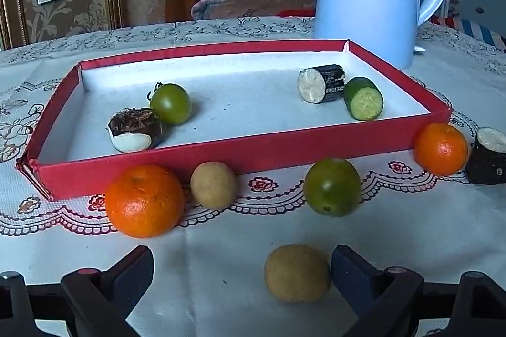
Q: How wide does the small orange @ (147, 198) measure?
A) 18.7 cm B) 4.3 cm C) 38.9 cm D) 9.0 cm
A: B)
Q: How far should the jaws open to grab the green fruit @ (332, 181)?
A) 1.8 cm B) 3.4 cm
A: B)
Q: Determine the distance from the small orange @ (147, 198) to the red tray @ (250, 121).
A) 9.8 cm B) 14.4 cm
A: B)
